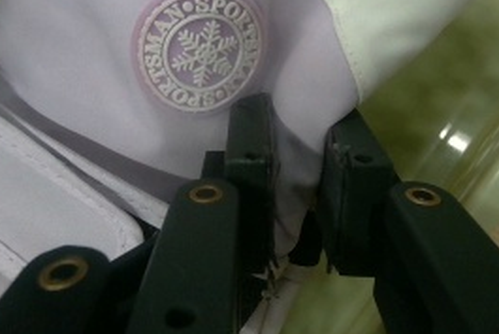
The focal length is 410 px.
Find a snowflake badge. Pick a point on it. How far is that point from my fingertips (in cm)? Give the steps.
Where the fingertips would meet: at (282, 136), depth ≈ 11.2 cm
Snowflake badge: at (198, 33), depth ≈ 9.0 cm
Forward = object depth - fingertip depth = 9.0 - 11.2 = -2.2 cm
Right of the fingertips ≈ -2.0 cm
Down from the fingertips ≈ -2.4 cm
Distance = √(forward² + right² + down²) = √((-2.2)² + (-2.0)² + (-2.4)²) = 3.8 cm
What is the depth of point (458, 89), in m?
0.166
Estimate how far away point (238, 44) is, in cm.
9.2
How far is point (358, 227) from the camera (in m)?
0.079
